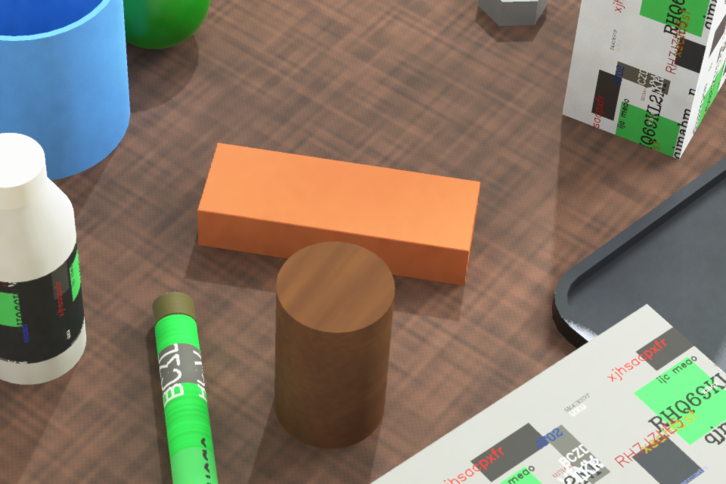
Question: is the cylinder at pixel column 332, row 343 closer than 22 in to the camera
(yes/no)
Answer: no

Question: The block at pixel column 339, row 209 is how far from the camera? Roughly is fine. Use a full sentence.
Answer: The distance between the camera and the block at pixel column 339, row 209 comes out to 35 in.

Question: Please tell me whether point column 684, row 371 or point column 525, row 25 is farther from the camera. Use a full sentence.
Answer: Checking point column 684, row 371 against point column 525, row 25, the farther from the camera turns out to be point column 525, row 25.

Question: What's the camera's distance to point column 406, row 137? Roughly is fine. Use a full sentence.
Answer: The range from the camera to point column 406, row 137 is 38 in.

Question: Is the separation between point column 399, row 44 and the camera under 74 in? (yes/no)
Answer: yes

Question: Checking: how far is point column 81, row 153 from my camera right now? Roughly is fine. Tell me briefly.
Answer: Point column 81, row 153 is at a depth of 37 in.

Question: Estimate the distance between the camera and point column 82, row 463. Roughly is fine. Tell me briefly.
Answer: The depth of point column 82, row 463 is 33 in.

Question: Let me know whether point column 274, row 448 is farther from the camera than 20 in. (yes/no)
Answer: yes

